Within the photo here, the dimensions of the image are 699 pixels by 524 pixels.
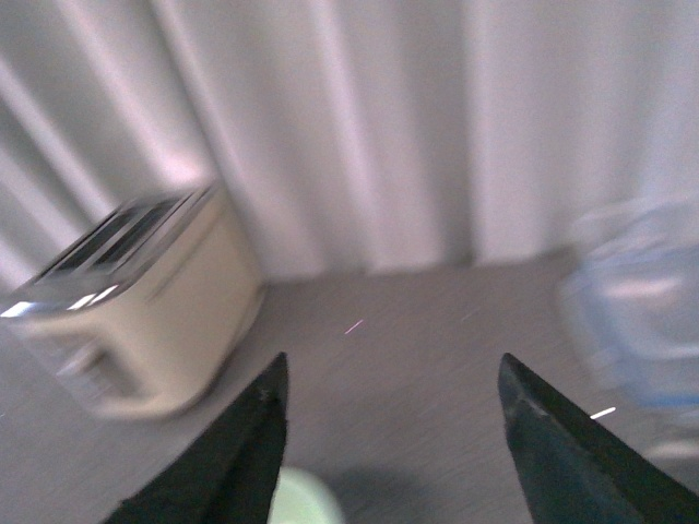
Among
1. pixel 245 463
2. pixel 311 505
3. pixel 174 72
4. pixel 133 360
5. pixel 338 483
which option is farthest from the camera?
pixel 174 72

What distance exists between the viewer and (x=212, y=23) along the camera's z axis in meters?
0.435

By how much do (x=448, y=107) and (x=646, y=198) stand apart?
23.8 centimetres

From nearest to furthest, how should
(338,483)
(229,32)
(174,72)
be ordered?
(338,483), (229,32), (174,72)

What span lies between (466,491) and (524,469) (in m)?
0.282

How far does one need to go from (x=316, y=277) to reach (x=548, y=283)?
30.4 centimetres

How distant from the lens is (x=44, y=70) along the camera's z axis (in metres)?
0.498

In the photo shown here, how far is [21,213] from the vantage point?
61.8 centimetres

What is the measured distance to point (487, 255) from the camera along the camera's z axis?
55.5 centimetres

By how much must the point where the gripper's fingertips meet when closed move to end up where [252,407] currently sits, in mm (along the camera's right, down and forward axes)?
(-26, 3, -21)

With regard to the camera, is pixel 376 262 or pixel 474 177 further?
pixel 376 262

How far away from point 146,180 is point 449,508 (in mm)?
527

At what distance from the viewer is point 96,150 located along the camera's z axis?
0.560 meters

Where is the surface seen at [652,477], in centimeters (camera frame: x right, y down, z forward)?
(4.5, 3.1, 6.4)

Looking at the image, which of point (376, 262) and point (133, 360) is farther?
point (376, 262)

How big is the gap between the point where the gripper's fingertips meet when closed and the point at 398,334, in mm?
396

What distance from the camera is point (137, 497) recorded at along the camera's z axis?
0.196 ft

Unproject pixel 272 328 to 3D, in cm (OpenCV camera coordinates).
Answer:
(-9.9, 7.8, 56.0)

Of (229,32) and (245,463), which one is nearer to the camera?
(245,463)

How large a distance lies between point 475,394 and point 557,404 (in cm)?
34.0

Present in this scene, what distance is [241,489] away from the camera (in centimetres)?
6.8

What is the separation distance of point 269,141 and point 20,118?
324 millimetres

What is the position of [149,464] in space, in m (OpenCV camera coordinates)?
(-0.202, 0.198, 0.433)

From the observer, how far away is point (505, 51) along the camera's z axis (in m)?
0.404

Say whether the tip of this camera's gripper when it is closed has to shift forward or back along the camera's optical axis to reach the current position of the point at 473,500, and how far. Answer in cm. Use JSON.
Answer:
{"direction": "forward", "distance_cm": 22.5}

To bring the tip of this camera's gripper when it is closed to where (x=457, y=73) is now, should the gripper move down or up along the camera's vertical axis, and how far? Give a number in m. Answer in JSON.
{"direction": "up", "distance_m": 0.218}

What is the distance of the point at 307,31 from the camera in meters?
0.427
